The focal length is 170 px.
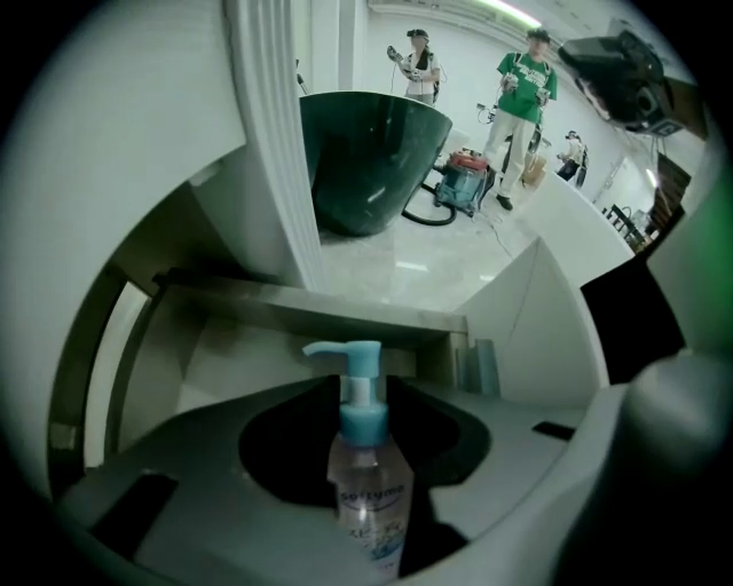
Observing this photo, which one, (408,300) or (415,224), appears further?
(415,224)

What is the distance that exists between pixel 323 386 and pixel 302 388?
0.013 m

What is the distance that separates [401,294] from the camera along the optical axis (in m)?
0.419

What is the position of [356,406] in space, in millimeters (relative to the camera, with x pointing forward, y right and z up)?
(92, -5, -67)

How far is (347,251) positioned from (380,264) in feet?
0.317

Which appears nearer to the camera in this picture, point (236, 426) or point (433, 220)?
point (236, 426)

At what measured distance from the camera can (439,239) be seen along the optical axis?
49.2 centimetres

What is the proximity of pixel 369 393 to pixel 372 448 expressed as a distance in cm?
3.7

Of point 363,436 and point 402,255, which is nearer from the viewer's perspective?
point 363,436

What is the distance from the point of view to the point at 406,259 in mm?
459

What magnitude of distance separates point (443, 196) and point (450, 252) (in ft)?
0.755

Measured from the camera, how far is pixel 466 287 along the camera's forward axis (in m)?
0.439

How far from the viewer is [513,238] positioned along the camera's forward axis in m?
0.524

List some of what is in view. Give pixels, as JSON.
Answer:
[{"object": "clear pump bottle", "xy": [369, 482]}, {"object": "dark green bathtub", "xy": [367, 155]}]

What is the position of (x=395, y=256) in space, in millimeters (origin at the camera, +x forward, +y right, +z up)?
(459, 83, 101)

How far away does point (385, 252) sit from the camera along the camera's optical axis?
461mm

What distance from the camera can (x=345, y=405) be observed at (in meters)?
0.094

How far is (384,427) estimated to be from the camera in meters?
0.089
